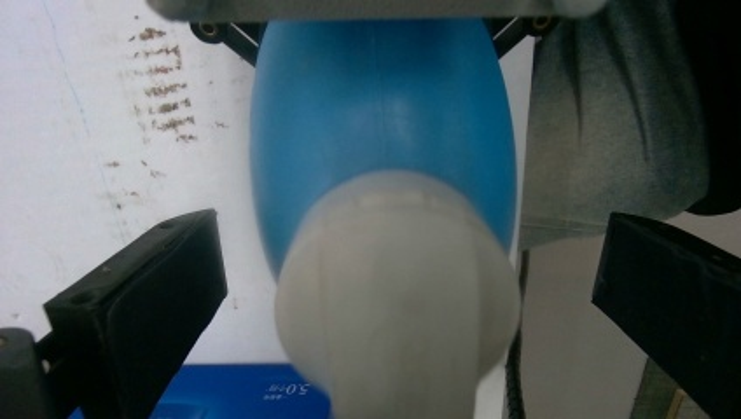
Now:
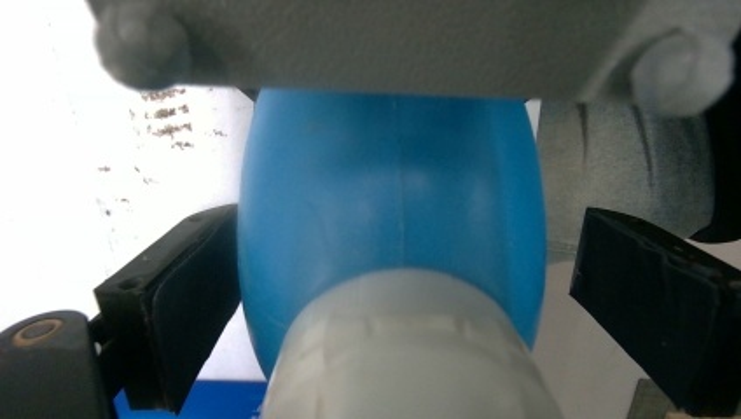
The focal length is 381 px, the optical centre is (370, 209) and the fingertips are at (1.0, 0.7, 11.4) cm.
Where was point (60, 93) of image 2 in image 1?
[66, 93]
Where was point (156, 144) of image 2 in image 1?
[161, 137]
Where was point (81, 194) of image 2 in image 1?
[90, 190]
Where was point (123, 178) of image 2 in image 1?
[131, 173]
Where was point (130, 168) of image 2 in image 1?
[137, 162]
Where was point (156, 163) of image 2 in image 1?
[162, 156]
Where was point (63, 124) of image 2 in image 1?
[71, 123]
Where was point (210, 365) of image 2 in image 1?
[218, 350]
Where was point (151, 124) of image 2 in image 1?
[155, 119]
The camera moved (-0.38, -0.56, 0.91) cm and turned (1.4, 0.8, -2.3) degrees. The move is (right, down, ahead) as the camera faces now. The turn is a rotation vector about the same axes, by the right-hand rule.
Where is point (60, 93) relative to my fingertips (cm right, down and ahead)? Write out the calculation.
In image 1: (66, 93)
Lens distortion: small
Corrected for the turn = (66, 93) rotated by (-1.4, -0.8, 2.3) degrees = (64, 90)
Shift in x = 64 − 60 = 4 px, too small to triangulate
Estimated depth ≈ 23.9 cm
Right of the camera ≈ -19.7 cm
Down from the camera ≈ -7.4 cm
Offset = (right, down, depth) − fingertips = (-19.7, -7.4, 23.9) − (1.0, 0.7, 11.4) = (-20.7, -8.1, 12.5) cm
Between the fingers? no
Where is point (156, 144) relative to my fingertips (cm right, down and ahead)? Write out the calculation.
In image 1: (161, 137)
Lens distortion: small
Corrected for the turn = (161, 137) rotated by (-1.4, -0.8, 2.3) degrees = (158, 138)
Shift in y = 138 − 144 = -6 px, too small to triangulate
Estimated depth ≈ 24.8 cm
Right of the camera ≈ -14.1 cm
Down from the camera ≈ -4.3 cm
Offset = (right, down, depth) − fingertips = (-14.1, -4.3, 24.8) − (1.0, 0.7, 11.4) = (-15.1, -5.0, 13.4) cm
Between the fingers? no
